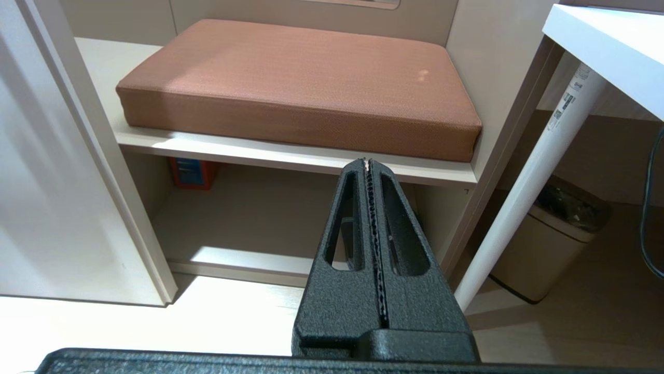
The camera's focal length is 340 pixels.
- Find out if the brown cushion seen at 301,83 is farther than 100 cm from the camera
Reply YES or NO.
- NO
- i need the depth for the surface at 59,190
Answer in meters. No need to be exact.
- Around 0.58 m
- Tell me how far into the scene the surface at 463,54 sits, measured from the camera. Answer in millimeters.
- Around 764 mm
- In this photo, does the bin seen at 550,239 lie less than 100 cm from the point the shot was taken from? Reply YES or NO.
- YES
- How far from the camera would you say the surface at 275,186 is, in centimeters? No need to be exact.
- Around 106 cm
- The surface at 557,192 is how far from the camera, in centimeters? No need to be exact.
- Around 78 cm
